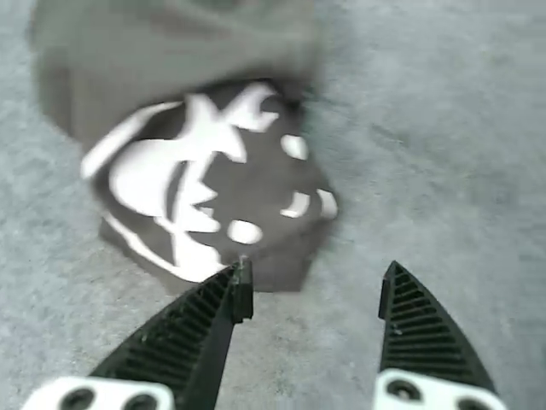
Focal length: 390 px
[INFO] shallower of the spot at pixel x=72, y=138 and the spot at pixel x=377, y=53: spot at pixel x=72, y=138
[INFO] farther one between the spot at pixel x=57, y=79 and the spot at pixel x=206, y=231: spot at pixel x=206, y=231
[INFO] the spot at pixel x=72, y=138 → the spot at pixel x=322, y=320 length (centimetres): 16.5
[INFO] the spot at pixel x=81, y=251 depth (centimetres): 22.4
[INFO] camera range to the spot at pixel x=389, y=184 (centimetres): 20.8
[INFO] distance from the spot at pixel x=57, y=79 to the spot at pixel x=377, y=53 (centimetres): 14.1
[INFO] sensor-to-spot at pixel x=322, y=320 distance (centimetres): 23.2
